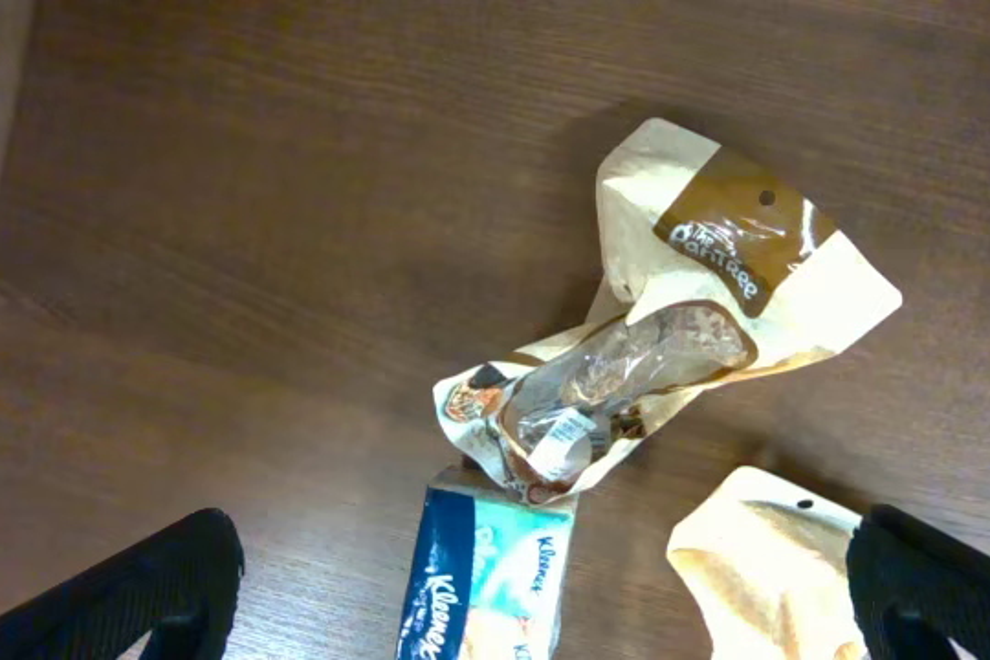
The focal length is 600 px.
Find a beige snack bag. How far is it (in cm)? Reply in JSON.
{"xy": [750, 290], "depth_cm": 29.3}
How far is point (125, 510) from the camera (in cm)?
36.6
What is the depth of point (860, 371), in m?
0.32
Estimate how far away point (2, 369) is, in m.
0.38
